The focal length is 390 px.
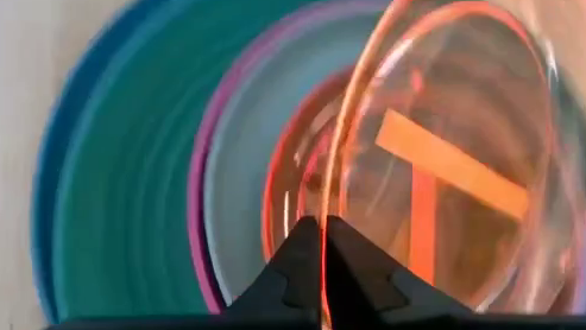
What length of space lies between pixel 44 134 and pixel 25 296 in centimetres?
6.0

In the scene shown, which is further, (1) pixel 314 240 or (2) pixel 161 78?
(2) pixel 161 78

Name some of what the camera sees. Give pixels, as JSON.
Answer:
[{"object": "translucent orange plate", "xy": [471, 141]}]

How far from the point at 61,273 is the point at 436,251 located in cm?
13.9

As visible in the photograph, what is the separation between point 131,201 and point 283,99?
0.08 meters

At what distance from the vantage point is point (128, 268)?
0.14 m

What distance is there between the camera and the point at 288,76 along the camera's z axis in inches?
6.95

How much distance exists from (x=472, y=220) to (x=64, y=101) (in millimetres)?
164

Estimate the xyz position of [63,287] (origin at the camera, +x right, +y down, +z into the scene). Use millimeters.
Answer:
(-85, 45, 136)

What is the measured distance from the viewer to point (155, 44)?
0.525 ft

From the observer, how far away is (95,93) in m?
0.15

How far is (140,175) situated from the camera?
151 mm

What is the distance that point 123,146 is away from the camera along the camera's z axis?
150 millimetres

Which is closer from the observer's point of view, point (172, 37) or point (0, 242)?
point (0, 242)

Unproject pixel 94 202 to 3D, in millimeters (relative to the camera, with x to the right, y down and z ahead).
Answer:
(-77, 14, 144)

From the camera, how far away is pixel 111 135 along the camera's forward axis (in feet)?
0.49

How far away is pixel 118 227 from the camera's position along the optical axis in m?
0.15

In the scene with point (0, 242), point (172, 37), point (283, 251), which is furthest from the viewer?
point (172, 37)
